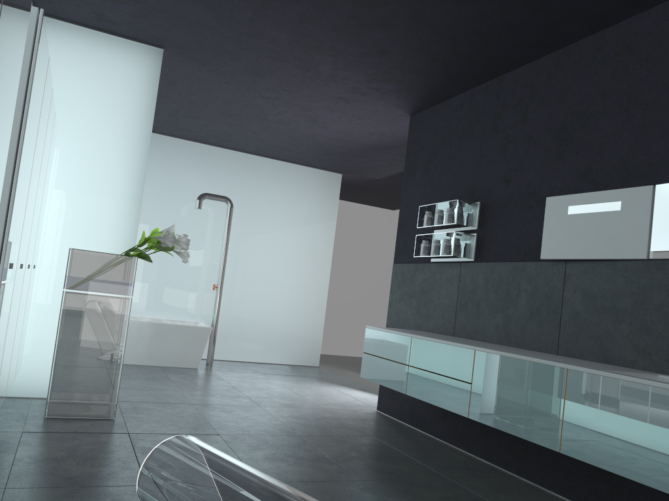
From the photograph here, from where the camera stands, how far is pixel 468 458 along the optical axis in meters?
5.37

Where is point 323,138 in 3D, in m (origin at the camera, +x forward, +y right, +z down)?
(9.02, -0.17, -1.94)

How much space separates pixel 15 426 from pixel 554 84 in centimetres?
542

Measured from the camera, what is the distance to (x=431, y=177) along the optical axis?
6.84 m

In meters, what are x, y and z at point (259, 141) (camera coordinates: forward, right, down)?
(9.65, -1.26, -2.03)

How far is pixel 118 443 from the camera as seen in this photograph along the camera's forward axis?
453 cm

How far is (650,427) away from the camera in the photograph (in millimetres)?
3133

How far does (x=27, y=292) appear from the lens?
4.56 metres

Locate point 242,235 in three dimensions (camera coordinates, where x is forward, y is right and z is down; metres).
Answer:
(10.50, -1.68, -0.51)

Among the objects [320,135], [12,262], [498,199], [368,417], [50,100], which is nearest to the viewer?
[12,262]

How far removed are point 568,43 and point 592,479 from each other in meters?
3.61

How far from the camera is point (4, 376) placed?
144 inches

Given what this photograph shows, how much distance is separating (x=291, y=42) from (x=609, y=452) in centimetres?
452

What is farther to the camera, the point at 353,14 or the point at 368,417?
the point at 368,417

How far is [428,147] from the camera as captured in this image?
22.9 feet

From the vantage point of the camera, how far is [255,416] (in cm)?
609

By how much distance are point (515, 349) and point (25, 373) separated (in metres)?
4.61

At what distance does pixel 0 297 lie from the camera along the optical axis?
2.82m

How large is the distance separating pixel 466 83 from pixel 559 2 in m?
1.79

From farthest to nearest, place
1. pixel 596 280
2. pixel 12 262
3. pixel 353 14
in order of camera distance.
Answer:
pixel 353 14, pixel 596 280, pixel 12 262

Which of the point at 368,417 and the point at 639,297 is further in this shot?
the point at 368,417

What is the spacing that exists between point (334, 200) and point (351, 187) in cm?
148

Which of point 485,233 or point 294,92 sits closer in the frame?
point 485,233
